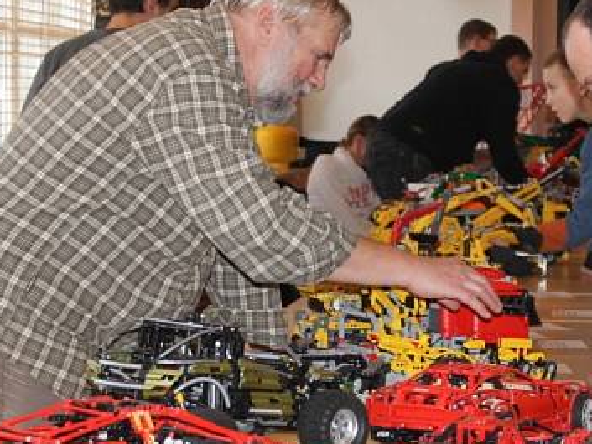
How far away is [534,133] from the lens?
11468mm

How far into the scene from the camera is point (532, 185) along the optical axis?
6221 millimetres

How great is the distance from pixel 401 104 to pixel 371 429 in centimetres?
483

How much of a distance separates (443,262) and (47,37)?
4142mm

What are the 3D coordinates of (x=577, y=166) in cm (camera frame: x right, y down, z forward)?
(136, -27, 766)

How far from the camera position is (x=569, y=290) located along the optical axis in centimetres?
549

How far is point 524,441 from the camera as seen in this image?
2696 millimetres

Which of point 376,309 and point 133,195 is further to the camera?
point 376,309

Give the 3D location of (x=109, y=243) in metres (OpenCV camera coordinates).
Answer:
(-0.36, 0.04, 3.09)

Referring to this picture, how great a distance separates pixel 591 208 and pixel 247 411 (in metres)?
2.86

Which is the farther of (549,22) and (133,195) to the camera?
(549,22)

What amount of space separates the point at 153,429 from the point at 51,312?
0.69 metres

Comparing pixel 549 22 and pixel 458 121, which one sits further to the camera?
pixel 549 22

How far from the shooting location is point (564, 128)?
9.63 m

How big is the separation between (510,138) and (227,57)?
486 cm

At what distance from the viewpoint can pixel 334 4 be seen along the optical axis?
3.18m

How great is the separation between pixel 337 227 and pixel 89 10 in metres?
4.64

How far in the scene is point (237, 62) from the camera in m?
3.15

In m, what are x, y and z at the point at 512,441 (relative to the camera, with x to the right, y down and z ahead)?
(0.37, 0.37, 2.69)

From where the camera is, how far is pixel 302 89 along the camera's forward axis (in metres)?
3.25

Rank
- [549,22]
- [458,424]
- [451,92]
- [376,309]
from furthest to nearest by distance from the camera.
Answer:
[549,22]
[451,92]
[376,309]
[458,424]

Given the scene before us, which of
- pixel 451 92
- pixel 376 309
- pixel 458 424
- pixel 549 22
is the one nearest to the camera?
pixel 458 424

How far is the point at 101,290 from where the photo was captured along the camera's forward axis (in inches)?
122
